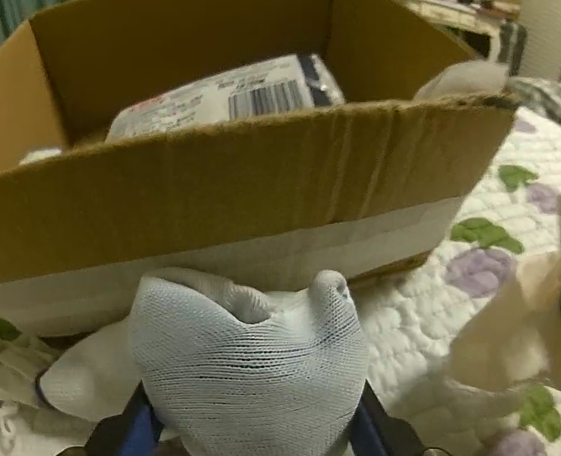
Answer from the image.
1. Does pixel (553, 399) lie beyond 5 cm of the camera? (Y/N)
Y
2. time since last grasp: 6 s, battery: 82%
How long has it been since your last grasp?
It has been 6 seconds since my last grasp.
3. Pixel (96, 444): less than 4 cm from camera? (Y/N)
N
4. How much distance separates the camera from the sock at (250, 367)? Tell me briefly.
The estimated depth of the sock at (250, 367) from the camera is 9.2 cm.
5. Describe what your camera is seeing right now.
My gripper is holding a pale, knitted sock-like item in front of an open box with a barcoded package inside, all on a quilted cover with a purple and green floral pattern.
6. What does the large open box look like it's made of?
Brown cardboard.
